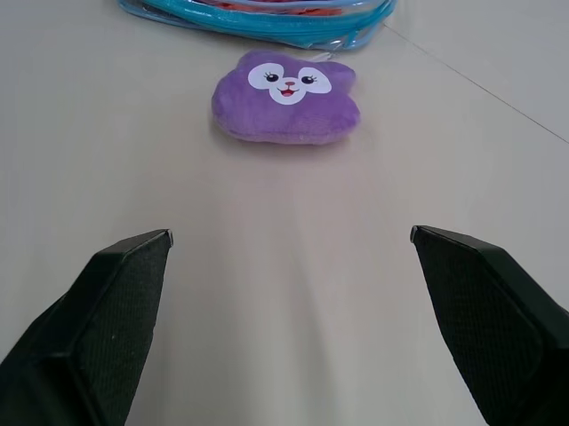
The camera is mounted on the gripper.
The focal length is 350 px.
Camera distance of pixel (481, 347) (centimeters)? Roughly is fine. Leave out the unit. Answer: 7
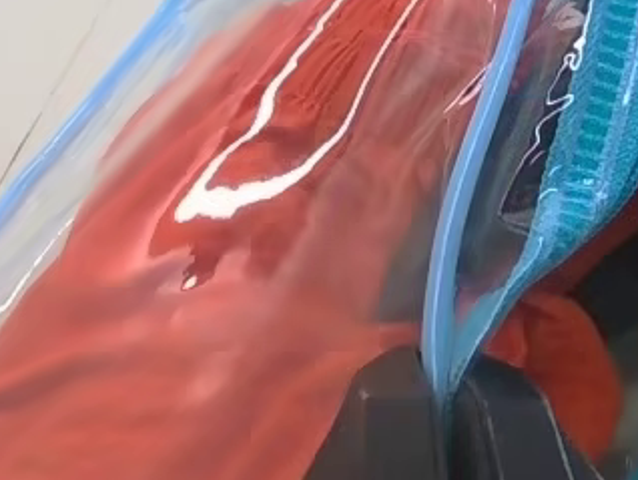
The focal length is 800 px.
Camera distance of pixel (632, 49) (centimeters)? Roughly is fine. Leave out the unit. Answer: 10
